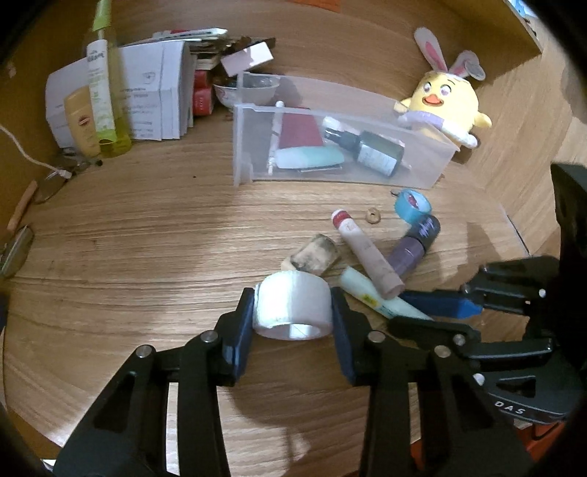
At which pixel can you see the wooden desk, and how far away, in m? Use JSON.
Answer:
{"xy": [146, 257], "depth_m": 0.138}

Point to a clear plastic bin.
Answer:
[242,146]

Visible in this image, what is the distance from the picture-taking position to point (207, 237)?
0.158 m

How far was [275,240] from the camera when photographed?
0.167 metres

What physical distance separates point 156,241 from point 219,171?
0.099 meters

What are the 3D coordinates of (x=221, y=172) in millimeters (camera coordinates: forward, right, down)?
(211, -71, -65)

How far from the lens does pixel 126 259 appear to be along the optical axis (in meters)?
0.133

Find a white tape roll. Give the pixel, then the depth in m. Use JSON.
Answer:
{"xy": [293, 312], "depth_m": 0.093}

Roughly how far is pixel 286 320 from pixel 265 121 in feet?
0.461

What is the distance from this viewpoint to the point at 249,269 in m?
0.147

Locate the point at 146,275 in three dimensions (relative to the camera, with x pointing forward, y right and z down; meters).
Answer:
(0.129, -0.100, 0.026)

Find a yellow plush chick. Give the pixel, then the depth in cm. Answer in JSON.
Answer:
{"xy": [443, 106], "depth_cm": 29.2}

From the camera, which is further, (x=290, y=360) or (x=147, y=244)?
(x=147, y=244)

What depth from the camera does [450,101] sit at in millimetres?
280

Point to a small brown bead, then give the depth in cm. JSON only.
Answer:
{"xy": [374, 215], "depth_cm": 20.2}

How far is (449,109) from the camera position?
0.285 metres

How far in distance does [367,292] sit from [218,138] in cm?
24.6

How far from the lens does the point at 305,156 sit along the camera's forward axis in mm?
194

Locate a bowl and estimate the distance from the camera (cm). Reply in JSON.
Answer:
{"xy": [254, 94], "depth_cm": 26.4}

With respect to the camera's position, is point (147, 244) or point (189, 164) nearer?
point (147, 244)

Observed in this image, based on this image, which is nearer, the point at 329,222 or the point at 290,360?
the point at 290,360

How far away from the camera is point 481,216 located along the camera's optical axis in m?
0.256

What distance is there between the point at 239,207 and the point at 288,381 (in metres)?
0.136
